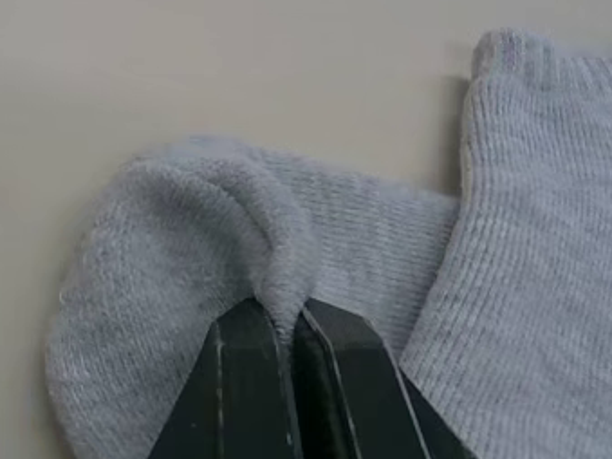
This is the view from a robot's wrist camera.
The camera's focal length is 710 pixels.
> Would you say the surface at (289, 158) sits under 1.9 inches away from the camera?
No.
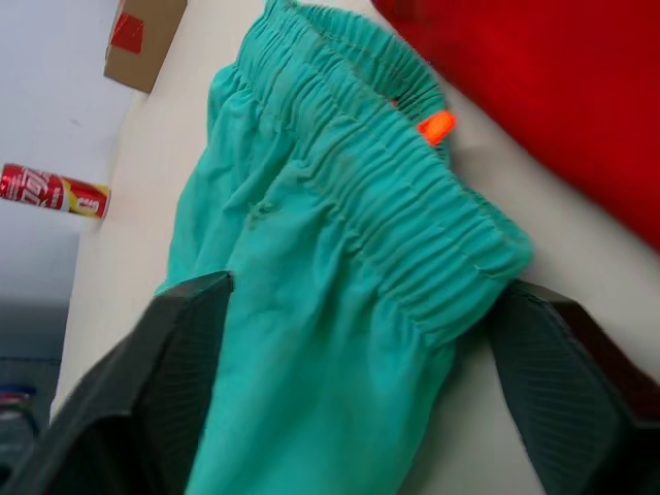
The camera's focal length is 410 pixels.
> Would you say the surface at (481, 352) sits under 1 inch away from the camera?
No.
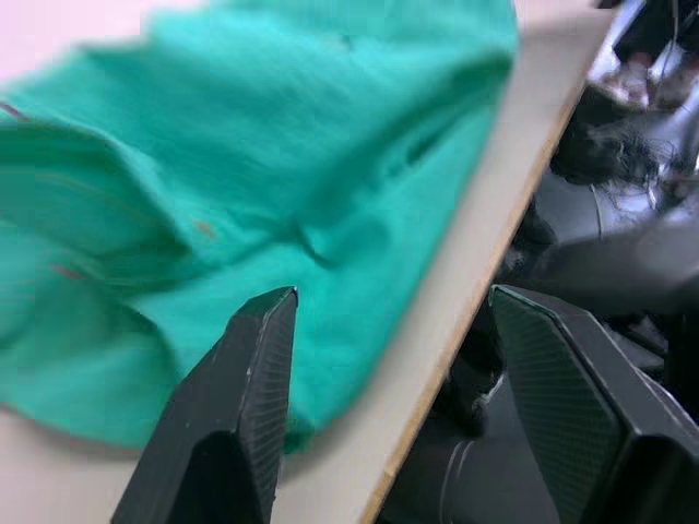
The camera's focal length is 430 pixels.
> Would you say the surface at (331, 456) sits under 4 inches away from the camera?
No.
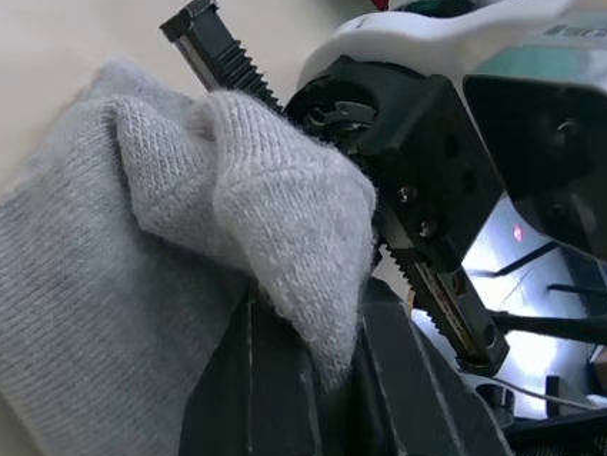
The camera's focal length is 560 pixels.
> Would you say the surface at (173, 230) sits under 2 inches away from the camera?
No.
